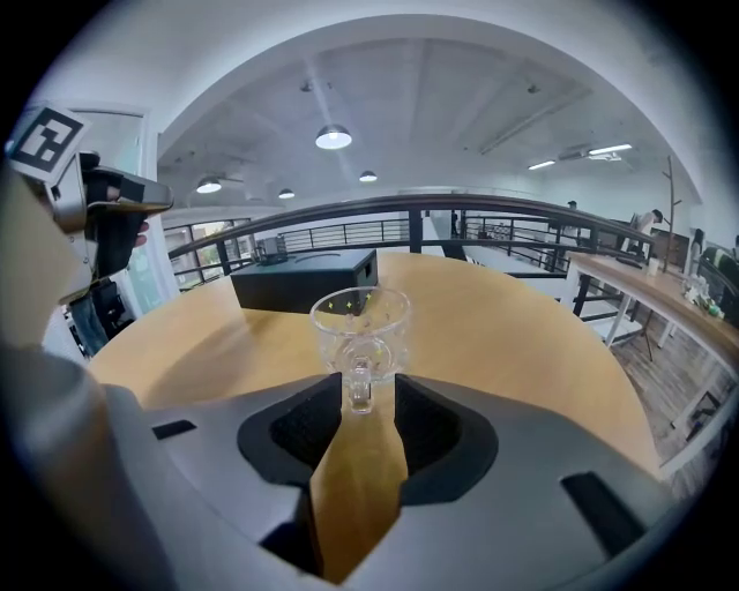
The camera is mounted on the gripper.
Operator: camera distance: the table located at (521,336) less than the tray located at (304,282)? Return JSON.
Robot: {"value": true}
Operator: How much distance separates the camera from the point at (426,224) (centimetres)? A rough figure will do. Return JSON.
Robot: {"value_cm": 522}
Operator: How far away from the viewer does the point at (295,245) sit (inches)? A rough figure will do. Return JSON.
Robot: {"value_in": 261}
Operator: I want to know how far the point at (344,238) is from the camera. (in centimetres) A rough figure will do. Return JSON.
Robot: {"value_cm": 597}
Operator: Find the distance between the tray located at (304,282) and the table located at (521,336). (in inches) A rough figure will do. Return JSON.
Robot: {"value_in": 11}
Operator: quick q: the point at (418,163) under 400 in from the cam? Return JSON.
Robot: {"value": true}
